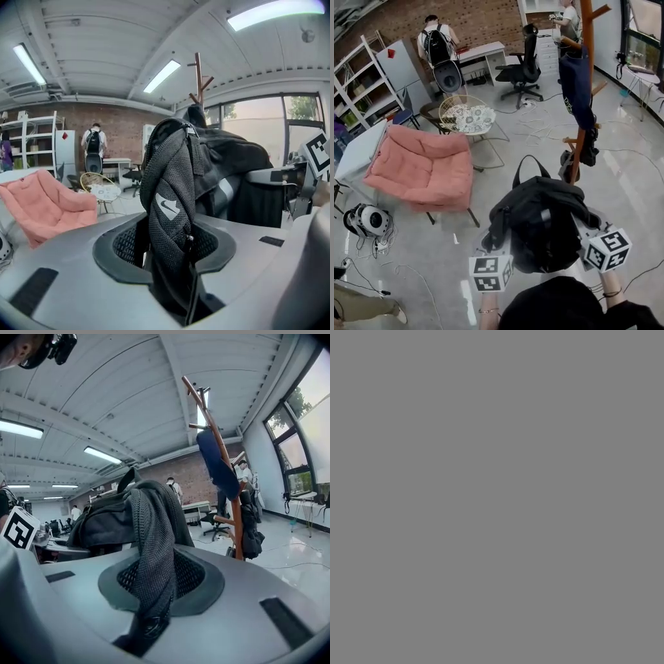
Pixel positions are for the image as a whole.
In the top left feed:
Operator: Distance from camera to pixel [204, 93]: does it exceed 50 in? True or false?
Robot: true
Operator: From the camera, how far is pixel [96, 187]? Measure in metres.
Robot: 1.168 m
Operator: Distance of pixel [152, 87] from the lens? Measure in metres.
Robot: 1.861 m
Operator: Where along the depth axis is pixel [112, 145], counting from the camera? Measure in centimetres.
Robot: 280.9 cm
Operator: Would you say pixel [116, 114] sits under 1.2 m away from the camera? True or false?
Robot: false
